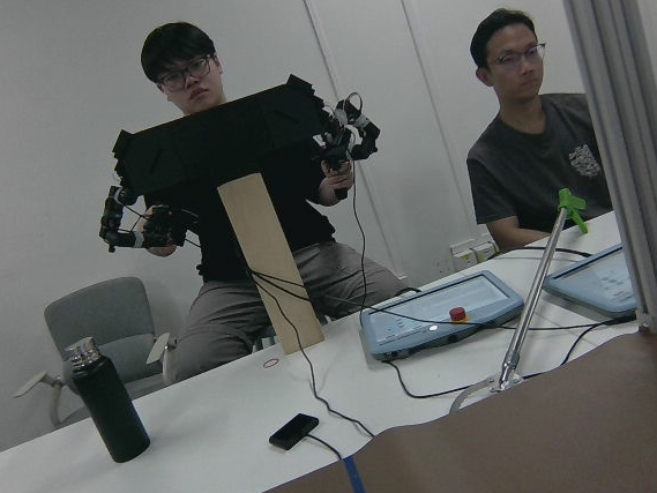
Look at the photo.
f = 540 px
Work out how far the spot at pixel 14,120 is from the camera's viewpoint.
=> About 222.8 cm from the camera.
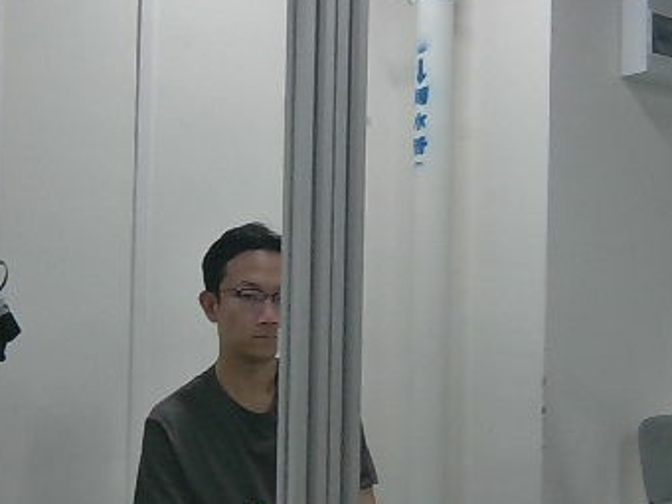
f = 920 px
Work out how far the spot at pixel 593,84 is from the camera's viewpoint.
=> About 271.5 cm from the camera.
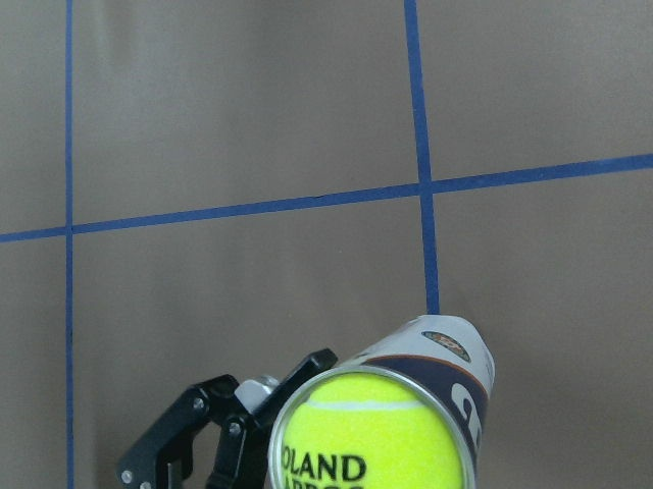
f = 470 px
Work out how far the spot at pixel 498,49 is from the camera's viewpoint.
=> About 36.2 cm from the camera.
